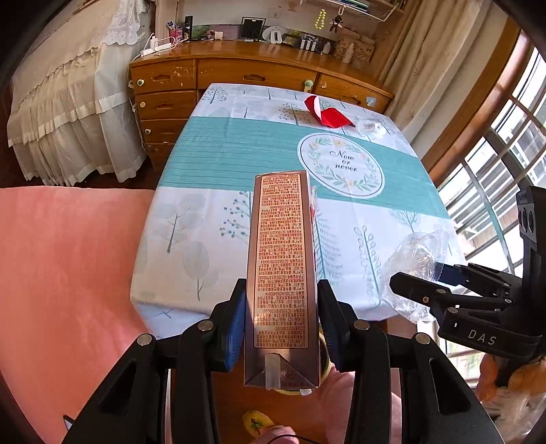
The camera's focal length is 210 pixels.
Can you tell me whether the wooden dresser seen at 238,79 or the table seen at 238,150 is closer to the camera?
The table.
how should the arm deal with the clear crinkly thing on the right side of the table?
Grip it lightly, since it looks thin and could crush easily.
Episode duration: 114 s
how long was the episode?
114 s
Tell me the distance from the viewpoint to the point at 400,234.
35.2 cm.
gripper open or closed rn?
Closed on something
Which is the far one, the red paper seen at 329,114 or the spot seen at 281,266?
The red paper.
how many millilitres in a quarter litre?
A quarter litre is 250 millilitres.
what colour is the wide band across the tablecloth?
It's a teal green.
